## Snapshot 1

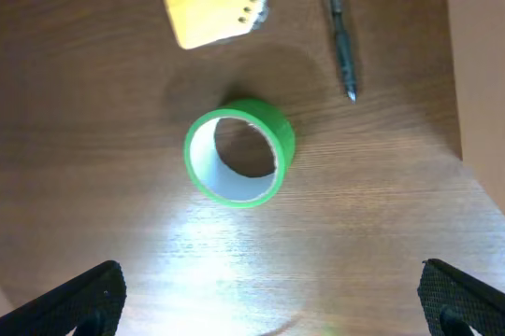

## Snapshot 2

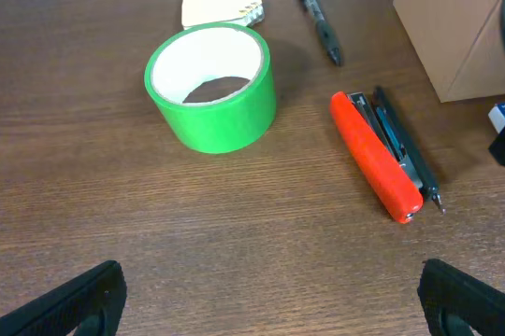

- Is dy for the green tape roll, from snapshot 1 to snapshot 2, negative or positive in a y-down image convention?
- negative
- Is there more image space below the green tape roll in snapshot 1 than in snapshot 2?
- no
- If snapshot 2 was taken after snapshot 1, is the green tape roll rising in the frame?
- yes
